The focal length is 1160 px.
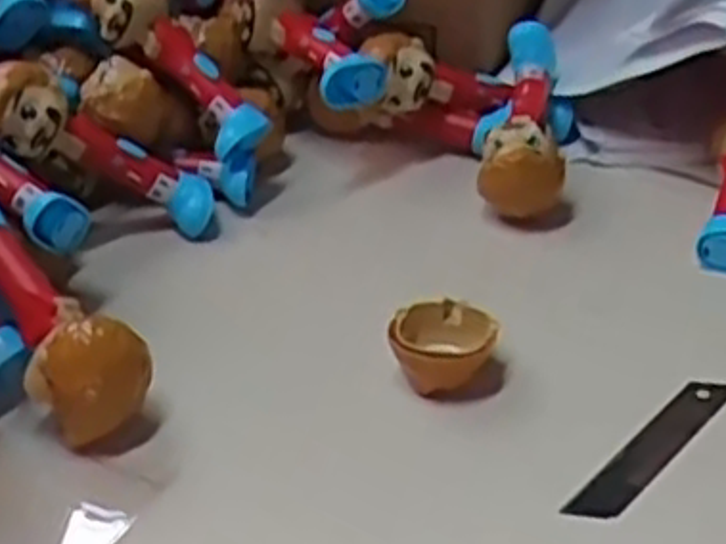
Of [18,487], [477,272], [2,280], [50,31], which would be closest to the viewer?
[18,487]

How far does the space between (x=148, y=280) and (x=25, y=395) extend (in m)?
0.11

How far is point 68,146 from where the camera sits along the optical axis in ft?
1.82

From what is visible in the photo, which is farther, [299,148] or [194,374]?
[299,148]

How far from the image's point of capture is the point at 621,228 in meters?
0.58

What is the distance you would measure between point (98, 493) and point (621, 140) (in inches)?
13.77

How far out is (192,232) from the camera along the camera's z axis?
0.59 metres

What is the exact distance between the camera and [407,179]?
629 millimetres

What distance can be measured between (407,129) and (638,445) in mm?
255

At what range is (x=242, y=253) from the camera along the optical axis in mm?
567

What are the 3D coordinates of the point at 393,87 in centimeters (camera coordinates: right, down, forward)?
(1.6, -9.8, 62.0)

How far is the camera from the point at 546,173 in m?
0.58

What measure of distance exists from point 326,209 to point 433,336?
0.12 metres

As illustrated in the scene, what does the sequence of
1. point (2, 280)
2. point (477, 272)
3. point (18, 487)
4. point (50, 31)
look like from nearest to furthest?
point (18, 487) < point (2, 280) < point (477, 272) < point (50, 31)

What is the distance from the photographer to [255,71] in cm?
66.4

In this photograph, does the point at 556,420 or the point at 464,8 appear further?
the point at 464,8

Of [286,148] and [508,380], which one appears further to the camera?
[286,148]

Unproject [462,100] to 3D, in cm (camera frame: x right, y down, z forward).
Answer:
(5.5, -9.5, 64.6)

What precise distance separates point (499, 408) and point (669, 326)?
0.09 m

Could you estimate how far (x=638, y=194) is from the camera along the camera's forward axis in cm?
61.3

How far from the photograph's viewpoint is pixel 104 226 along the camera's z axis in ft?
1.99

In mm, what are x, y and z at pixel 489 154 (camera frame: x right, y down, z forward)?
(63, -59, 580)

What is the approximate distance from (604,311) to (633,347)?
0.02 m
